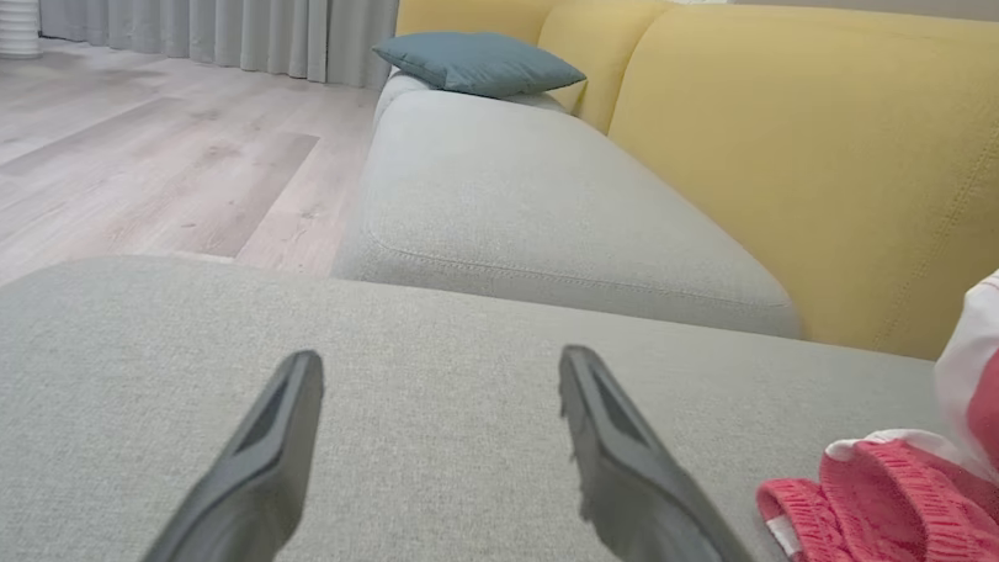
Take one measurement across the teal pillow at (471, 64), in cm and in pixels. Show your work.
True span ~ 51.9 cm
Opposite edges: (393, 64), (569, 64)
Span in pixels = 569 - 393 = 176 px
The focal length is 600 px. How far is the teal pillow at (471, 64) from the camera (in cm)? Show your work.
Depth = focal length * true span / span in pixels = 600 * 51.9 / 176 = 176.9 cm
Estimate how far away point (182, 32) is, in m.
3.493
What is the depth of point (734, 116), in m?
1.008
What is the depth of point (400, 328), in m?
0.419
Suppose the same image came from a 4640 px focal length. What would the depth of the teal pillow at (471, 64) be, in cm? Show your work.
Depth = focal length * true span / span in pixels = 4640 * 51.9 / 176 = 1368.3 cm
